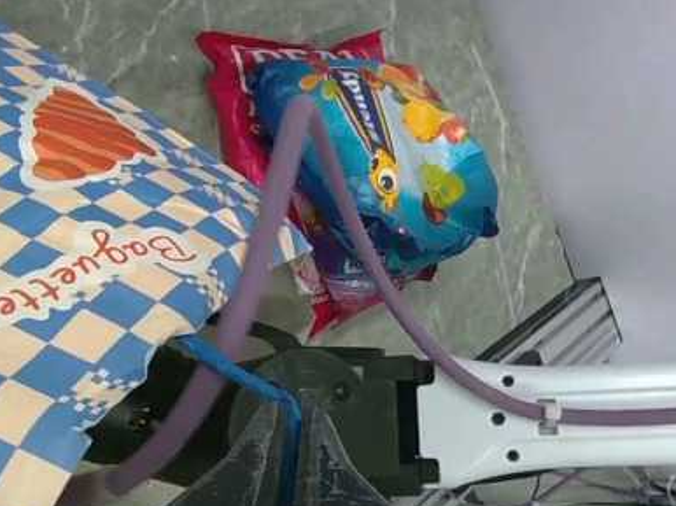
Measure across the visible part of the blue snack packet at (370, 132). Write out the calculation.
Physical size ≈ 17.6 cm
Edge pixels: (309, 62), (468, 244)
Size in pixels = √((468 − 309)² + (244 − 62)²) = 242 px
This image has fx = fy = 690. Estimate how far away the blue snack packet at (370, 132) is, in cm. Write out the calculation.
Depth = focal length × physical size ÷ size in pixels = 690 × 17.6 ÷ 242 = 50.2 cm
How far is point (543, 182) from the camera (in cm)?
88.6
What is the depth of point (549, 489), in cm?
79.2
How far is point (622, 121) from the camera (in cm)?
78.5
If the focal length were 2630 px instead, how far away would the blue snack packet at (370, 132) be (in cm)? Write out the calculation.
Depth = focal length × physical size ÷ size in pixels = 2630 × 17.6 ÷ 242 = 191.3 cm
